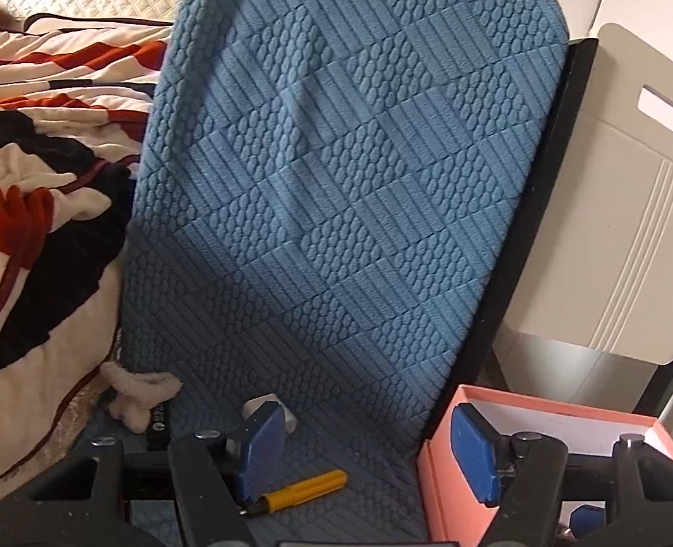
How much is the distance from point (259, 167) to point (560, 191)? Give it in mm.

288

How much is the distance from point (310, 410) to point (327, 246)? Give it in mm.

197

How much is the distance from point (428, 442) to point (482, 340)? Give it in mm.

136

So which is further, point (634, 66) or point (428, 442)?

point (428, 442)

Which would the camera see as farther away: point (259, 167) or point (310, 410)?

point (310, 410)

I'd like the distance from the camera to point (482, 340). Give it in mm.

465

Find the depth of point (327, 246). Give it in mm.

447

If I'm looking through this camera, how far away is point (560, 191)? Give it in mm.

421

